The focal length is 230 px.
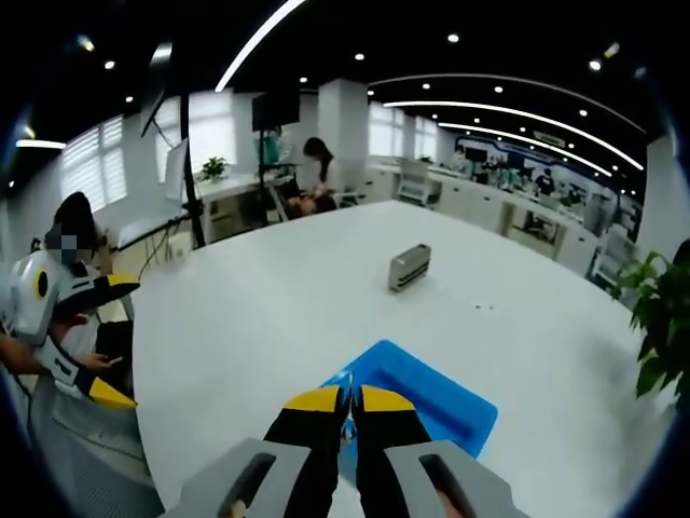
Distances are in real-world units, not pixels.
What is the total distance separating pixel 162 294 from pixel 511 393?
2.307 feet

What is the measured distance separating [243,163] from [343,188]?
259.1 cm

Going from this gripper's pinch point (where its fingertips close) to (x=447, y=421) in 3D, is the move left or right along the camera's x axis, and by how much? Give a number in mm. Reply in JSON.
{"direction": "right", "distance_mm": 115}

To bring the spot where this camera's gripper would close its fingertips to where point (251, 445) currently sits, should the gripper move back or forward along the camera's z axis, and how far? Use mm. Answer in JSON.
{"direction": "back", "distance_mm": 76}

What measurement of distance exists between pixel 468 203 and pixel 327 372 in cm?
256.4

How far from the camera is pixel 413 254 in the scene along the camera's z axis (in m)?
0.441

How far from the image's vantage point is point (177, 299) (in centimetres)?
39.6

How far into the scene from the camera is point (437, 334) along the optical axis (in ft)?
1.141

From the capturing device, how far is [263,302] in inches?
15.98

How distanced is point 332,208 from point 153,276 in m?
1.827

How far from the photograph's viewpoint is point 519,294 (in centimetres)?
44.3

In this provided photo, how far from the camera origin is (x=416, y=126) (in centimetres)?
507.5

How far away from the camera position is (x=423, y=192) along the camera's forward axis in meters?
2.648

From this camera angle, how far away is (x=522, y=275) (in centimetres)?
51.6

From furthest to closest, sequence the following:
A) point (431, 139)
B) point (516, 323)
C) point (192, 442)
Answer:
point (431, 139), point (516, 323), point (192, 442)

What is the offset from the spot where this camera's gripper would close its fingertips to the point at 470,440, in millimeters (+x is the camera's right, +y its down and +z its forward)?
(135, 125, 56)

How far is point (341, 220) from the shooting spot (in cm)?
82.3

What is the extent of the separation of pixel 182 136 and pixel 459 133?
22.986ft

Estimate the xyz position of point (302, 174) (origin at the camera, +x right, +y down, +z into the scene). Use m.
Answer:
(-0.524, -1.176, 2.415)

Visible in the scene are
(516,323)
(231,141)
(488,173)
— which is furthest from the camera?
(488,173)

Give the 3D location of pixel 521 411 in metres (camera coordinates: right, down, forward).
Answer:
(0.239, 0.186, 0.204)

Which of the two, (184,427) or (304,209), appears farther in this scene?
(304,209)

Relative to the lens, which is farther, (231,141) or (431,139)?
(431,139)

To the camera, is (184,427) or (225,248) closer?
(184,427)

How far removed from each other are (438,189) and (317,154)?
167.6 cm

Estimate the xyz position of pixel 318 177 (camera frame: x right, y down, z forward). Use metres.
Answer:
(-0.310, -1.045, 2.248)

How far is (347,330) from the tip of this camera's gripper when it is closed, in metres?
0.231
